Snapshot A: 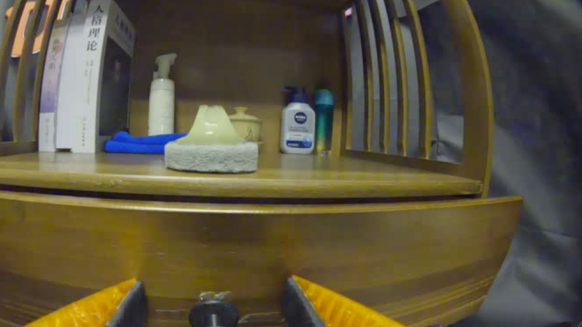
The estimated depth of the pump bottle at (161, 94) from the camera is 0.468 m.
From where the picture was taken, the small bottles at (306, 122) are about 0.544 m away.
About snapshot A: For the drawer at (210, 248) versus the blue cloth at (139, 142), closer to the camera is the drawer.
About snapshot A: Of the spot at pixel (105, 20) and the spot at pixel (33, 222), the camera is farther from the spot at pixel (105, 20).
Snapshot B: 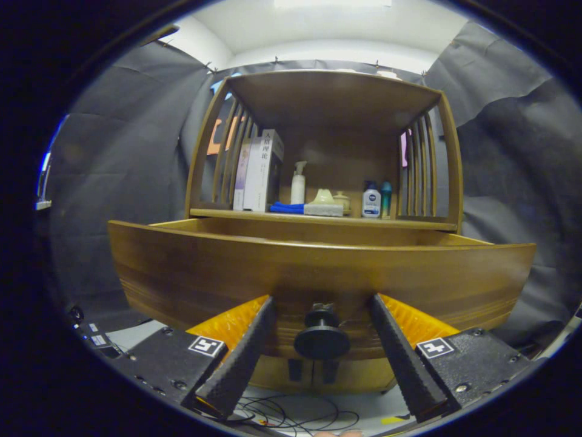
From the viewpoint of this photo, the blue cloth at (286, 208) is 0.522 m away.
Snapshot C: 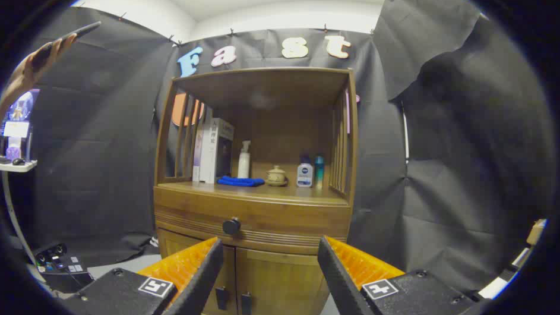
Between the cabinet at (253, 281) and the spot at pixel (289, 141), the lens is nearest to the cabinet at (253, 281).
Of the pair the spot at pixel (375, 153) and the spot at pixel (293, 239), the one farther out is the spot at pixel (375, 153).
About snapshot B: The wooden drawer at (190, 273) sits 0.157 m from the camera.
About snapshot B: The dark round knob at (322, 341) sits 0.097 m from the camera.
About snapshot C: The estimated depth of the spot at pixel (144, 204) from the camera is 1.137 m.
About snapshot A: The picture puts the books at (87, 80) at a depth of 0.309 m.
